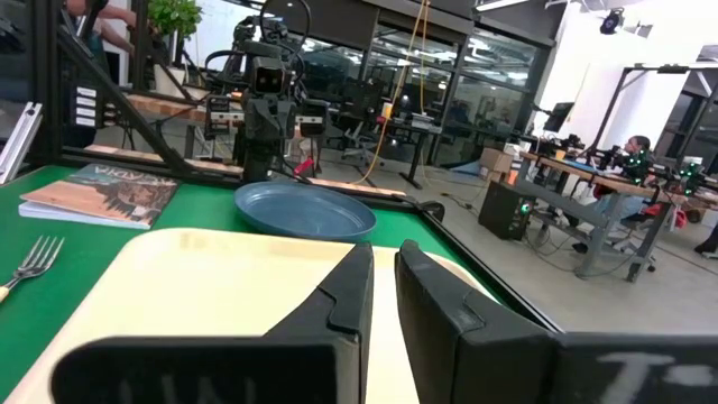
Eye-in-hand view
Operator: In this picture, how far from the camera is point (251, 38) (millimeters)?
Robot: About 597mm.
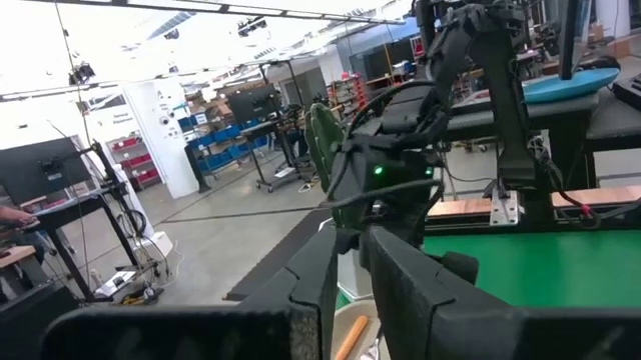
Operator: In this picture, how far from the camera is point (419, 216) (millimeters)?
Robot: About 392mm.
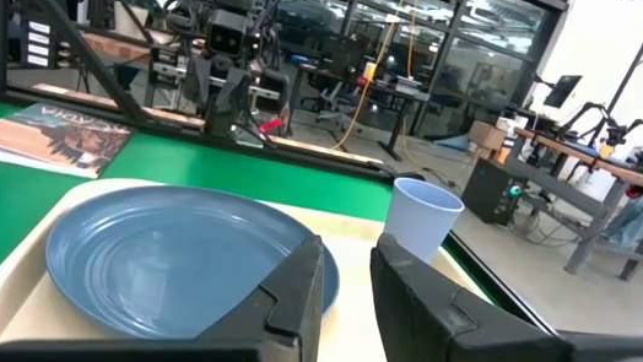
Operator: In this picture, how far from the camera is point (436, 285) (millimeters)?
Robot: About 75mm.
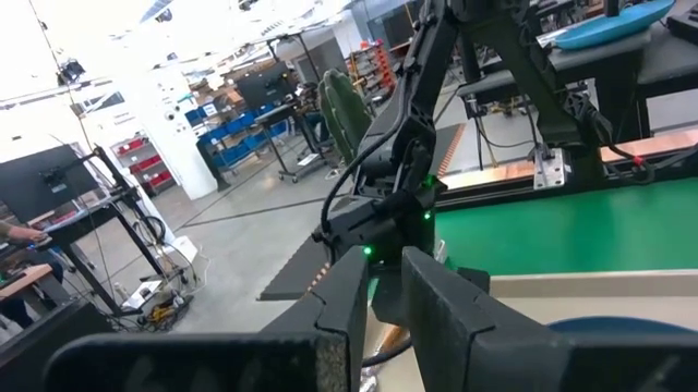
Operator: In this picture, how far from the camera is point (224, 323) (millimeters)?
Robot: About 2846mm.
